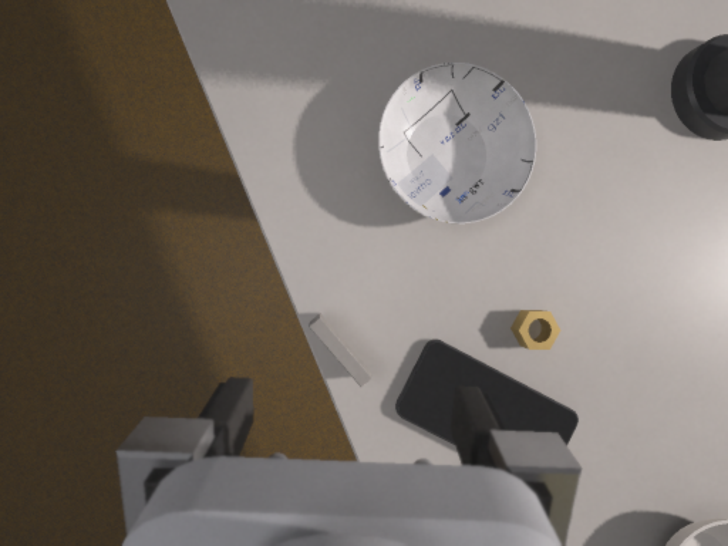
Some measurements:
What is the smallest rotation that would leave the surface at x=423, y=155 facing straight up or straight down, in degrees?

0°.

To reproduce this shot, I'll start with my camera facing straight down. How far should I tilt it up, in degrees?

5°.

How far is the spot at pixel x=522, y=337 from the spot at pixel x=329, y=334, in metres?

0.164 metres.

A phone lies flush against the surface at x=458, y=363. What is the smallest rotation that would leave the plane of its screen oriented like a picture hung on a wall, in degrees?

90°.

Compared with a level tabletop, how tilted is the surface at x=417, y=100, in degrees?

42°.

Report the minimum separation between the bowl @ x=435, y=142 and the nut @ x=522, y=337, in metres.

0.088 metres.

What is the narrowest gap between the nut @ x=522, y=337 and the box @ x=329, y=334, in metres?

0.130 metres.

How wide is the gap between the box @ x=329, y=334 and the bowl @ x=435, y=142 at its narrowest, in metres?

0.110 metres.

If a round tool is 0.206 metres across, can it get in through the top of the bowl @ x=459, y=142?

No.

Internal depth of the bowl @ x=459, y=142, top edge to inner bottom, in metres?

0.033 metres.

